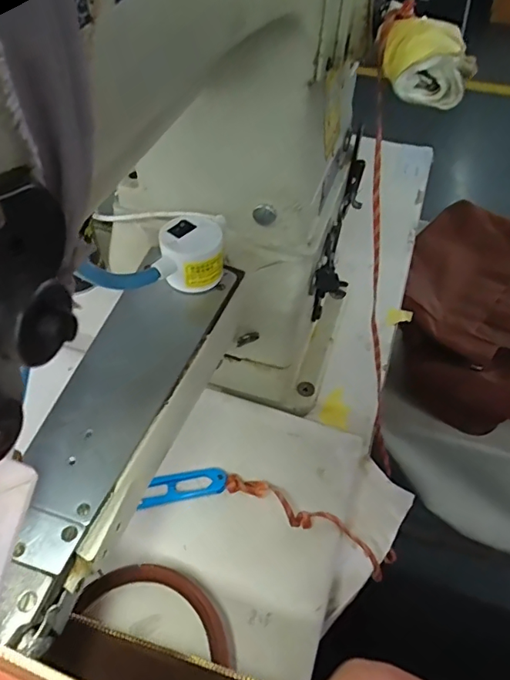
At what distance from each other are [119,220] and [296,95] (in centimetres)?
15.4

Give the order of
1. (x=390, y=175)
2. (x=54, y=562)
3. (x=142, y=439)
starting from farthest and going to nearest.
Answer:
(x=390, y=175), (x=142, y=439), (x=54, y=562)

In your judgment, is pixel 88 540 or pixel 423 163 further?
pixel 423 163

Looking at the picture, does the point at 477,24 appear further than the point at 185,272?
Yes

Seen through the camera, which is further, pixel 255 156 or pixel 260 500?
pixel 260 500

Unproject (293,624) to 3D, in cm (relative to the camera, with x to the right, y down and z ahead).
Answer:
(2.4, 17.6, 31.6)

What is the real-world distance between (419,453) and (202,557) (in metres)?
0.420

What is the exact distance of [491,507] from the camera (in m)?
0.737

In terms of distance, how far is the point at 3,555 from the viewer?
0.104 meters

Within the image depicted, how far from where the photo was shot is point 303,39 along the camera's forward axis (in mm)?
234

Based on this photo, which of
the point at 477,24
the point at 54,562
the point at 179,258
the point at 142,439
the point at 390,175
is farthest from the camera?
the point at 477,24

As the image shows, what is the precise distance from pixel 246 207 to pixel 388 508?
0.832 feet

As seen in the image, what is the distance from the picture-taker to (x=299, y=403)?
0.434 meters

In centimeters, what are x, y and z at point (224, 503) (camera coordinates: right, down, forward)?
(-2.1, 11.3, 35.4)

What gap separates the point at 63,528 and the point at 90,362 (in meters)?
0.086

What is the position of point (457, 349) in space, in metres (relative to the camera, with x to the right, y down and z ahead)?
(0.250, 0.012, 0.629)

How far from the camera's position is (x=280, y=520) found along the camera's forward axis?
0.347 m

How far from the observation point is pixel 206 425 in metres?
0.387

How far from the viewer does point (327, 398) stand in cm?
44.6

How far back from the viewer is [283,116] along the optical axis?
269 millimetres

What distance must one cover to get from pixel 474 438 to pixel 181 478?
43.3cm

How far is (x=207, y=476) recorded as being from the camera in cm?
36.9

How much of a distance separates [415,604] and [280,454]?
0.739 feet
